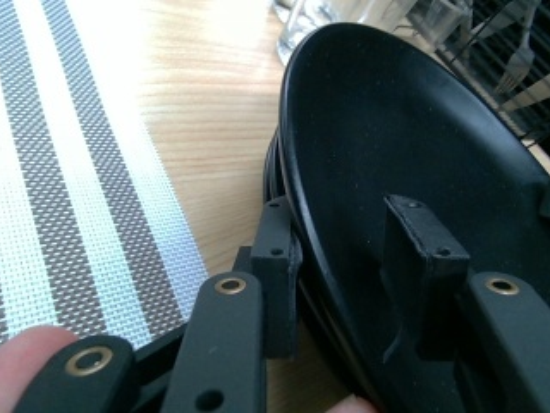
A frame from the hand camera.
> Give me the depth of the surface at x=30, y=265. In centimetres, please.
11.9
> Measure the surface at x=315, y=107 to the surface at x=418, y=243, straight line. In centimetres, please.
9.4
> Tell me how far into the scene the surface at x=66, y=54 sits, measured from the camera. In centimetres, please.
17.8
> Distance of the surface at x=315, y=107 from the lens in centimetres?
15.5
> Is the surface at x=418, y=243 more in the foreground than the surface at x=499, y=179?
yes
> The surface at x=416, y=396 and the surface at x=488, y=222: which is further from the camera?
surface at x=488, y=222
